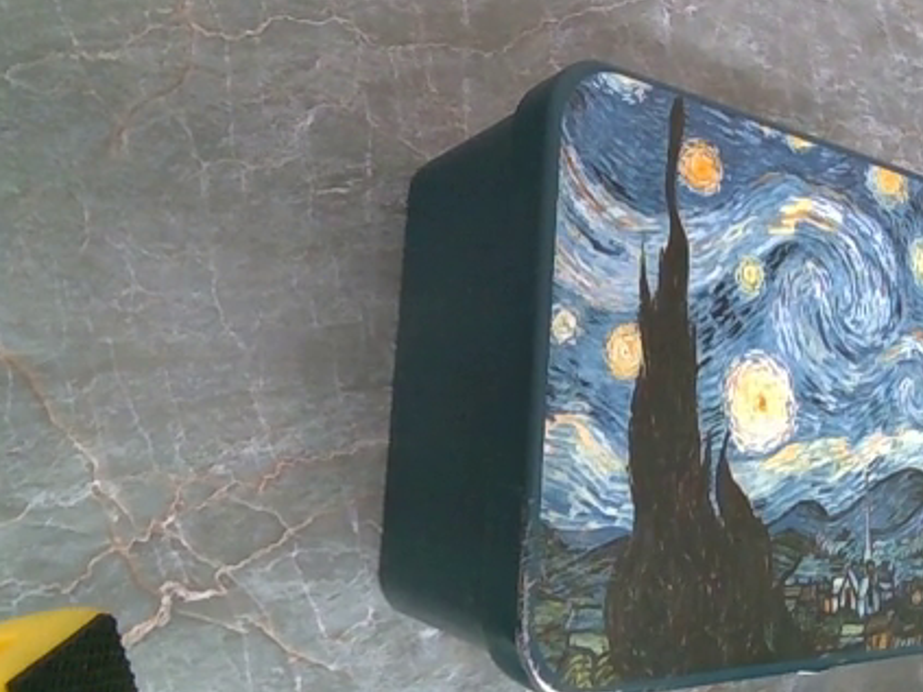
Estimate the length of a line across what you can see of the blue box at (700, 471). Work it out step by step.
Physical size ≈ 12.6 cm
Edge pixels: (700, 99), (700, 684)
Size in pixels = 684 - 99 = 585 px
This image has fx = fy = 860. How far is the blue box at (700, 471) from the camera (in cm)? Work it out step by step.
Distance = focal length × physical size / size in pixels = 860 × 12.6 / 585 = 18.5 cm
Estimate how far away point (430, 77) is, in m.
0.241
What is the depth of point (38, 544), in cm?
18.0
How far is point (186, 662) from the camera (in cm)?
19.3
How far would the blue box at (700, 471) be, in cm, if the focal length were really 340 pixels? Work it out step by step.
Distance = focal length × physical size / size in pixels = 340 × 12.6 / 585 = 7.3 cm
